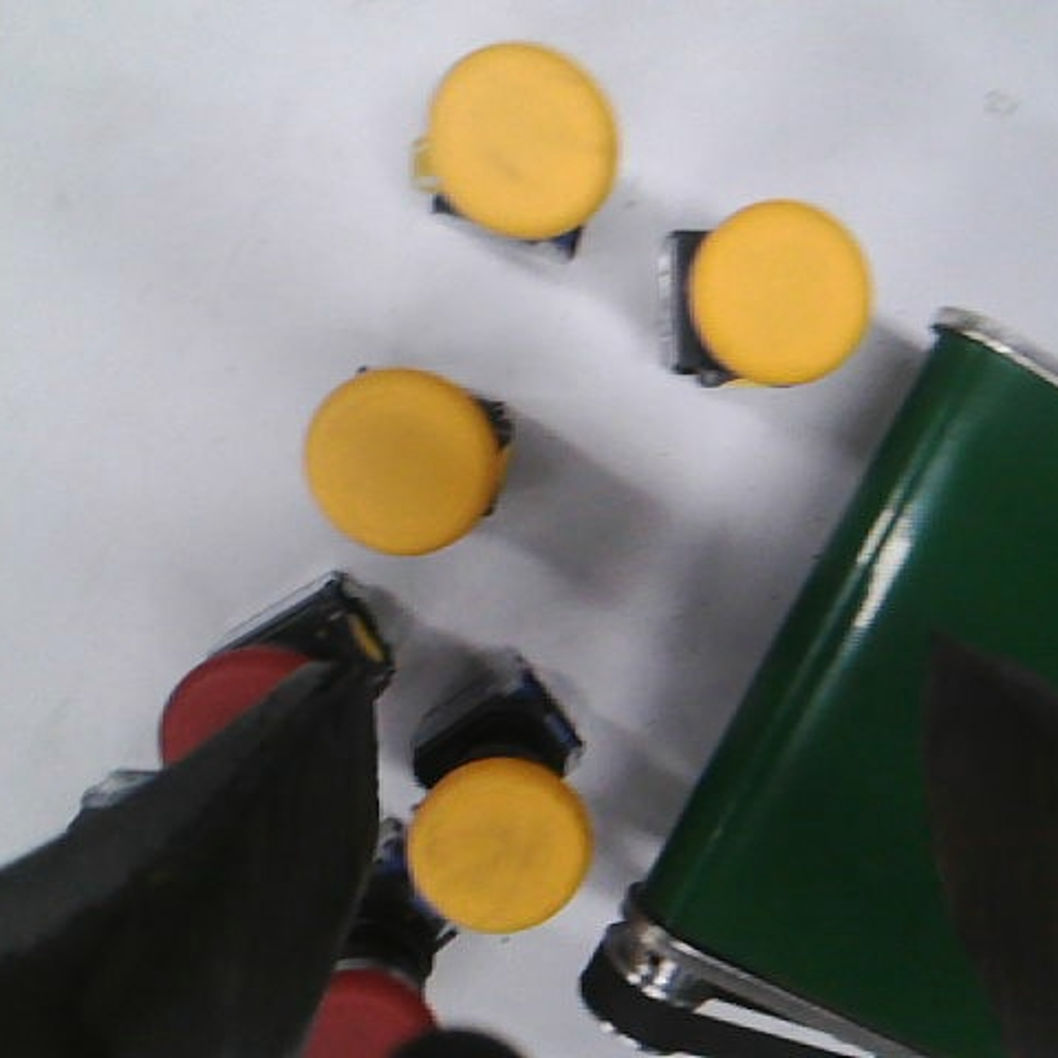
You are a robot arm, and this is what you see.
**Scanning this image right to left, as in Arabic, would you reach the red button seen at (239, 677) after or before the centre?
A) after B) before**
A

**Which sits closer to the frame's right border: the yellow button seen at (776, 281) or the red button seen at (239, 677)?
A) the yellow button B) the red button**
A

